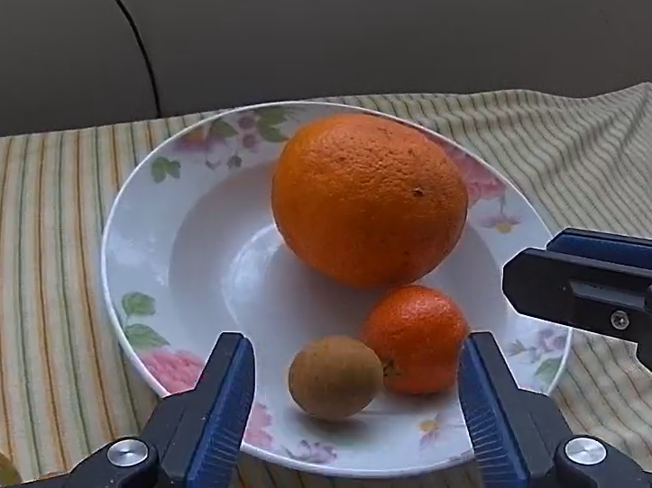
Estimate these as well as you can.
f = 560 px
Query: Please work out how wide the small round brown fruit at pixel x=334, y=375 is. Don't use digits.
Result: Three centimetres.
